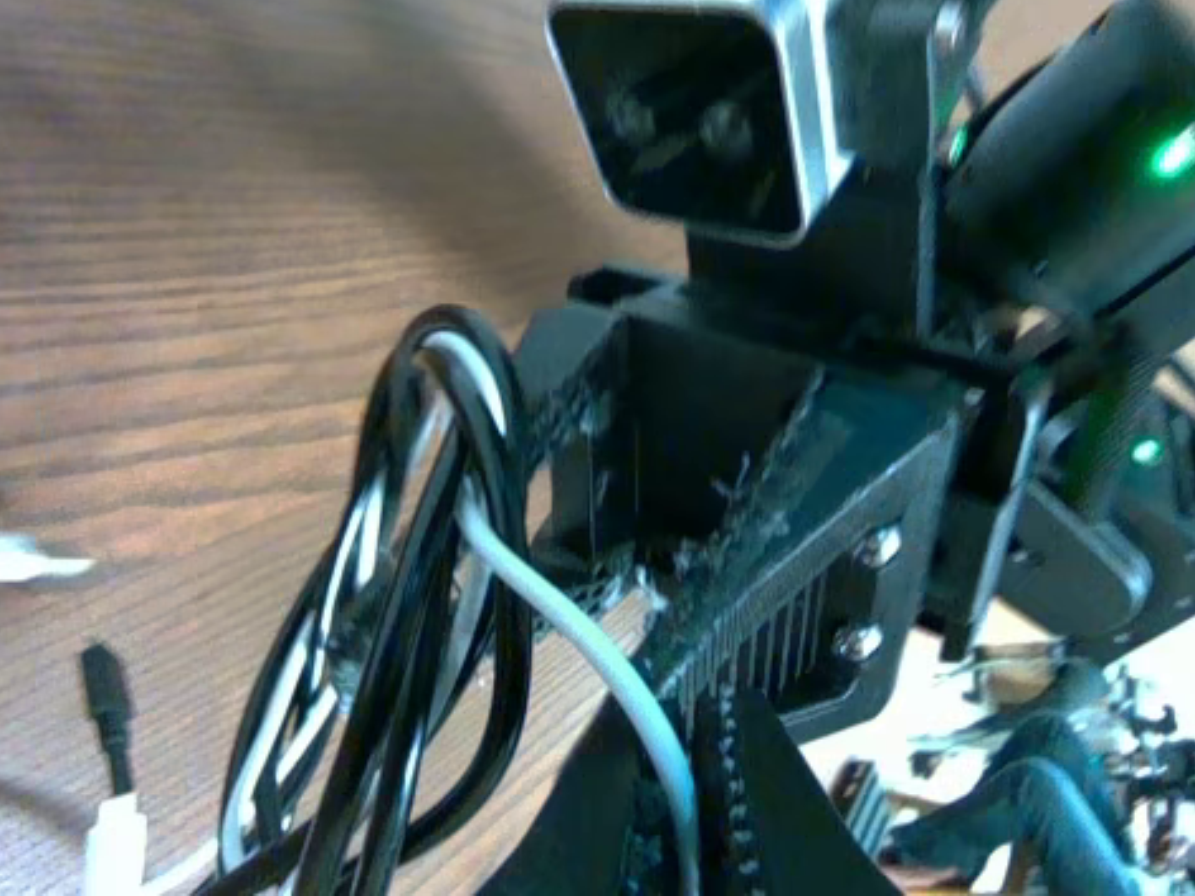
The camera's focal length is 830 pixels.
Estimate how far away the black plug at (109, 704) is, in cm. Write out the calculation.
Real size: about 4.6 cm
Edges: (97, 643), (126, 790)
Size in the image = sqrt((126 - 97)^2 + (790 - 643)^2) = 150 px
Depth = focal length * real size / size in the image = 830 * 4.6 / 150 = 25.5 cm
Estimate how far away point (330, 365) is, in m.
0.34
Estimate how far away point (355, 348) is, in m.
0.35
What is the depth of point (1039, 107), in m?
0.18
